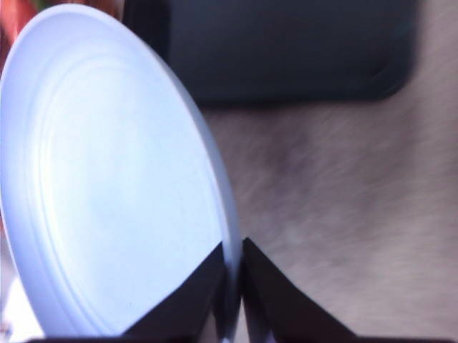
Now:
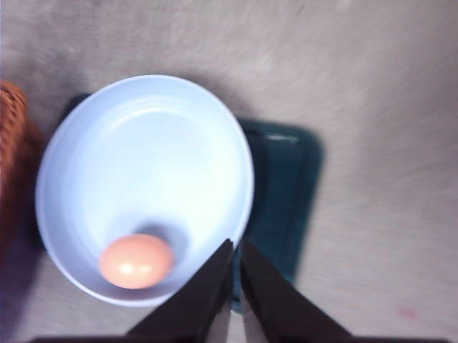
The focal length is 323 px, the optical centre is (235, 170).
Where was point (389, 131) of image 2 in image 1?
out of view
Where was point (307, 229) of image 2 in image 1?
out of view
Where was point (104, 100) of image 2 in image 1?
out of view
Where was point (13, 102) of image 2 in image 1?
out of view
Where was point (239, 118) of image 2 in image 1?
out of view
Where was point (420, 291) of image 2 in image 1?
out of view
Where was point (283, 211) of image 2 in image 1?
out of view
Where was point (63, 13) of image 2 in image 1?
out of view
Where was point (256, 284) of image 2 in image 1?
on the gripper
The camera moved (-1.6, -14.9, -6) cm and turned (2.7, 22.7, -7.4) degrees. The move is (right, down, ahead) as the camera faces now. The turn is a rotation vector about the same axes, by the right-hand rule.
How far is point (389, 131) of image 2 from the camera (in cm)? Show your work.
Match in image 1: out of view, so can't triangulate
Estimated depth: about 27.6 cm
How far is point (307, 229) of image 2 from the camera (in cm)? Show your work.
Match in image 1: out of view, so can't triangulate
Estimated depth: about 27.6 cm
